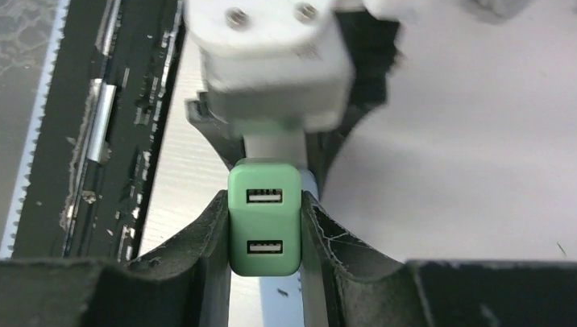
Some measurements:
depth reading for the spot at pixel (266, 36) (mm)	91
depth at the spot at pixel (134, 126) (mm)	295
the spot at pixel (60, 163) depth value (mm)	298
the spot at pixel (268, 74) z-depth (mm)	92
